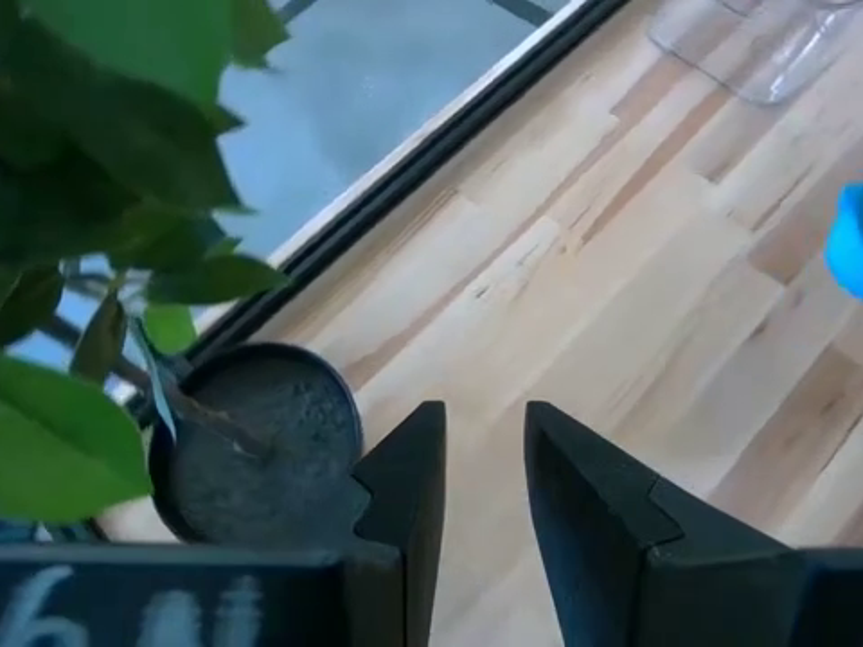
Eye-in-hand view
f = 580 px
Holding the leafy potted plant located at (45, 186) still, which way must the gripper be shifted, left or right as the camera sees it, to end up at the leafy potted plant located at (45, 186)?
=> left
Bucketing x into two bins where bin 0 is the right half, which does the leafy potted plant located at (45, 186) fall in, column 1 or column 0?
=> column 1
For a person standing where the camera is and facing the same way, which hand, left or right, is nearer to the black round pot located at (281, 502)?
=> left
